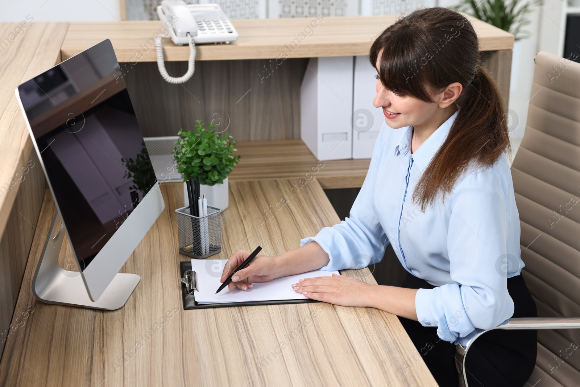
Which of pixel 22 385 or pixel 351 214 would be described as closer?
pixel 22 385

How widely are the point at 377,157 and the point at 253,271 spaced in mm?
449

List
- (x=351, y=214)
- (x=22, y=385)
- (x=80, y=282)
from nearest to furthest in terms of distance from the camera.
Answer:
(x=22, y=385) → (x=80, y=282) → (x=351, y=214)

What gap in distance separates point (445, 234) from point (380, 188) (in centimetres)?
22

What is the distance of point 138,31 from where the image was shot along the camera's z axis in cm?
159

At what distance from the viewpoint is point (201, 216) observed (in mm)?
1162

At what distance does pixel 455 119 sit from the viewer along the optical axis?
3.48 feet

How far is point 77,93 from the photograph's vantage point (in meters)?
0.89

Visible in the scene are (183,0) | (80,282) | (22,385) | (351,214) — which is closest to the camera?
(22,385)

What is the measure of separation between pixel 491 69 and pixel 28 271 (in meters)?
1.37

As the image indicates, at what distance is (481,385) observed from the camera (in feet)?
3.54

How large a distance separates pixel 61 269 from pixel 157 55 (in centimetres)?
65

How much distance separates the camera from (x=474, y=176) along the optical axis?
969mm

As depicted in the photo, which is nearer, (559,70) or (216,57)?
(559,70)

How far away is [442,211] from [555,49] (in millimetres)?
3789

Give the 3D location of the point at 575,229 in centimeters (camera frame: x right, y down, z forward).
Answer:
(64, 8, 116)

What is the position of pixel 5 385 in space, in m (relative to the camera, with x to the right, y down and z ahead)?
(-0.44, 0.29, 0.79)

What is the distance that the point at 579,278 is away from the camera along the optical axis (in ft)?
3.81

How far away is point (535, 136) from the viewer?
127 cm

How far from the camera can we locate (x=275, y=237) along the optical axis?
4.11ft

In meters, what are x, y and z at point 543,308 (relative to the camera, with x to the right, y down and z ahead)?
(0.62, 0.28, 1.26)

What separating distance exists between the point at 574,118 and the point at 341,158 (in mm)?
736

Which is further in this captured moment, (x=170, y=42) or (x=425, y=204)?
(x=170, y=42)
